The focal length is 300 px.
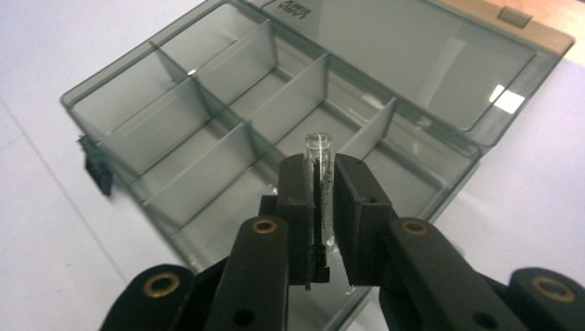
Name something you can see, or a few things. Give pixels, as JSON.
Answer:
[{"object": "small clear vial", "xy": [319, 155]}]

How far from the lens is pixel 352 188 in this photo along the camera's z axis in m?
0.08

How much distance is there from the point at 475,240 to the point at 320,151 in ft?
0.40

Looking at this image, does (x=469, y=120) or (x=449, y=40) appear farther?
(x=449, y=40)

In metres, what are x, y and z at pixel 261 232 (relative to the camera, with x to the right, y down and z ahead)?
(-0.007, 0.015, 0.068)

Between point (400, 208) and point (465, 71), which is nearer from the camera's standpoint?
point (400, 208)

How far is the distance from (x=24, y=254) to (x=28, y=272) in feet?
0.04

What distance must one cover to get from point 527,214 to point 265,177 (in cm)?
14.8

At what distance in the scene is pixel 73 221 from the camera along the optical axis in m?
0.18

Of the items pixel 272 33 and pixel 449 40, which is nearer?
pixel 272 33

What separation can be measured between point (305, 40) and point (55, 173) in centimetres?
18.7

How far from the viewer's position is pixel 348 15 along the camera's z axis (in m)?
0.24

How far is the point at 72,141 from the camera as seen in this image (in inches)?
8.35

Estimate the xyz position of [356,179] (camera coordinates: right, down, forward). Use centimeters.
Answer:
(1.8, 0.4, 8.5)

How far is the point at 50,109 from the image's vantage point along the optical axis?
22.7cm

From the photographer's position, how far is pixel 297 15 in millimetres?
245

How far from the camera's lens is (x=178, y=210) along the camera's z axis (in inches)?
6.32

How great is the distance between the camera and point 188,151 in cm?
19.9
